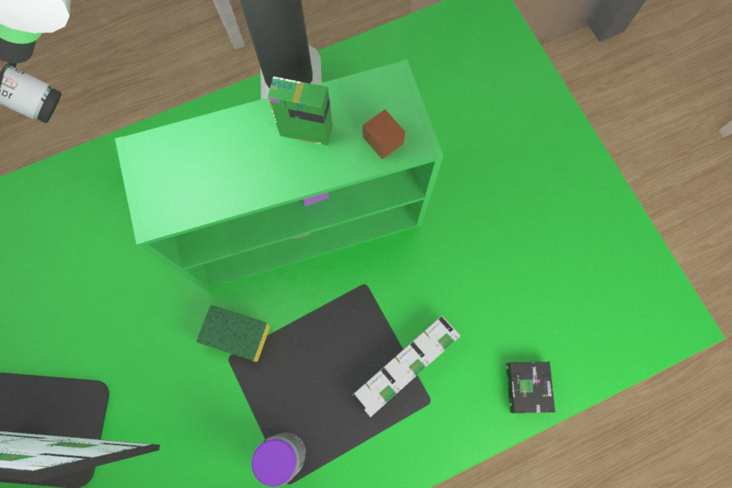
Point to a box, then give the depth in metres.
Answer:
(406, 366), 0.908 metres

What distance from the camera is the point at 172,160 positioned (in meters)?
0.720

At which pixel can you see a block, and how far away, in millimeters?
(383, 134), 692 millimeters

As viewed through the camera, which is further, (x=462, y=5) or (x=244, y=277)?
(x=462, y=5)

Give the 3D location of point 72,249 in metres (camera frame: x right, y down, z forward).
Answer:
(-0.535, 0.010, 1.003)

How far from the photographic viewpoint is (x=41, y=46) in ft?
7.018

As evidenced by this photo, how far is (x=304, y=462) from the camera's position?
90.0cm

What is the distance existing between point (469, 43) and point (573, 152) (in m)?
0.305

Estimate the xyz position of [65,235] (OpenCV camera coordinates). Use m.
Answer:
(-0.552, -0.016, 1.010)

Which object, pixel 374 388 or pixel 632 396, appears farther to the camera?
pixel 632 396

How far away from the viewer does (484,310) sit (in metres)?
0.972

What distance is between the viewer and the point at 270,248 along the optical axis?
0.993m

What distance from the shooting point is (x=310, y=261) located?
0.997 m

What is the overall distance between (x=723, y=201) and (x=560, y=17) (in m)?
0.883

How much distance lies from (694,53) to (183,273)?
2.152 m

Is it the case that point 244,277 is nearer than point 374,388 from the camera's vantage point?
No

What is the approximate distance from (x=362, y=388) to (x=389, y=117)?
44.5 centimetres

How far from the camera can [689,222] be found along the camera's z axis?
76.58 inches

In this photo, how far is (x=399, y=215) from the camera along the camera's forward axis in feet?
3.312
